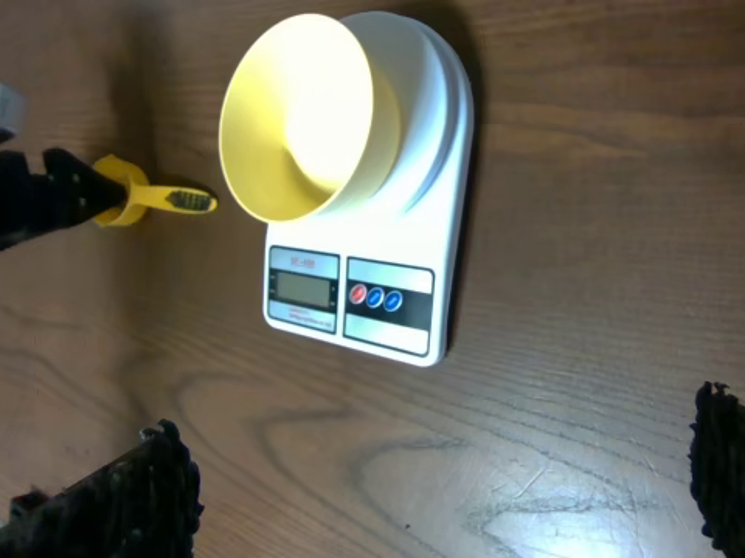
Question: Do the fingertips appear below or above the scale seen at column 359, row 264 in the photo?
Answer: The fingertips appear below the scale seen at column 359, row 264 in the photo.

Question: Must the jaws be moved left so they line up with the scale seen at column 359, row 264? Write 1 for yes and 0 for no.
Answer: 1

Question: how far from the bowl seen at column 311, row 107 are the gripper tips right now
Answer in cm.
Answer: Right now, the bowl seen at column 311, row 107 is 28.1 centimetres from the gripper tips.

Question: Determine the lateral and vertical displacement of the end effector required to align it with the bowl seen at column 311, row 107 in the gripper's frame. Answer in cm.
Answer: The sideways and vertical offset from the gripper's axis to the bowl seen at column 311, row 107 is 7.5 centimetres to the left and 3.6 centimetres up.

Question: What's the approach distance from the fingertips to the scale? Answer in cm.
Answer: The forward distance from the fingertips along the tool axis to the scale is 23.4 centimetres.

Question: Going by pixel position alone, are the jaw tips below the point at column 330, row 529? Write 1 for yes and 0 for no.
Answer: 0.

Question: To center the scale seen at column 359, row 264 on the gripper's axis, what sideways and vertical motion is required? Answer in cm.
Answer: In the gripper frame, pointing the fingers straight at the scale seen at column 359, row 264 calls for a shift of 4.5 centimetres to the left and 5.9 centimetres down.

